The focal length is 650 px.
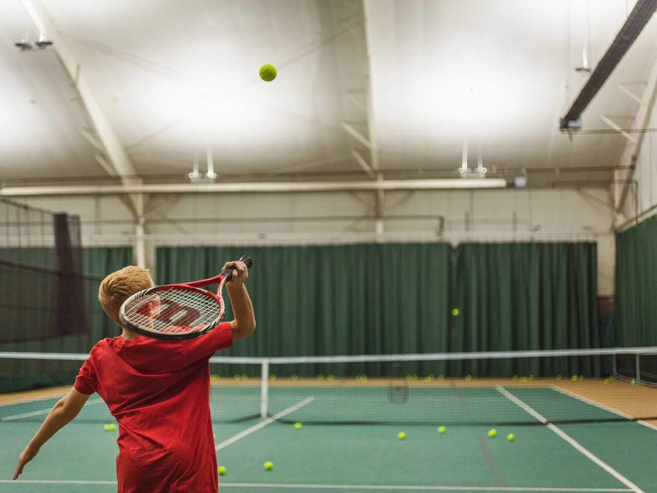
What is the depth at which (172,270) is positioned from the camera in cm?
1656

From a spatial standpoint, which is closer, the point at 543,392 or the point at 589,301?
the point at 543,392

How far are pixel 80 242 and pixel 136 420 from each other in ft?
35.0

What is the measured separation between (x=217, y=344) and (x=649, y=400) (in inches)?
408

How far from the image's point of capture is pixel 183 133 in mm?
14045

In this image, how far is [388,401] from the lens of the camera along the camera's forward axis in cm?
1096

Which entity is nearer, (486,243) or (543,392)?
(543,392)

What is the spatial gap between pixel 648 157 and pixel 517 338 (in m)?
5.03

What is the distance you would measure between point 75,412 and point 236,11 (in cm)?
1003

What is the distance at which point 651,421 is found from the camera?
8012 millimetres

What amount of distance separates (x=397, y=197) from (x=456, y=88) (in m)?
4.34

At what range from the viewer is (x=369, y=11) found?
1067 centimetres

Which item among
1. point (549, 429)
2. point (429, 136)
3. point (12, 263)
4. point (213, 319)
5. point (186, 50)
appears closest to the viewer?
point (213, 319)

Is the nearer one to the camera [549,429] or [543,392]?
[549,429]

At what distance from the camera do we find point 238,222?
16750 millimetres

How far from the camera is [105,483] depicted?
16.3ft

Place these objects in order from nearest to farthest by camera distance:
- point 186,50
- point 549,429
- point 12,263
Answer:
point 549,429, point 12,263, point 186,50

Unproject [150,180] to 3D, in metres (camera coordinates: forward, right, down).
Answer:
(15.90, -4.35, -1.60)

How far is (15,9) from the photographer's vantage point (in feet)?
16.8

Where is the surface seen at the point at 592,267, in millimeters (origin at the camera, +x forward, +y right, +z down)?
(15710, 6273, 495)

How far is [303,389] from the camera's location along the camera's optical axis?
13.3 m

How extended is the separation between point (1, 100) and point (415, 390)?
1032cm

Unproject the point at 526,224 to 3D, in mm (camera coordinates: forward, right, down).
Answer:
(16037, 4810, -529)
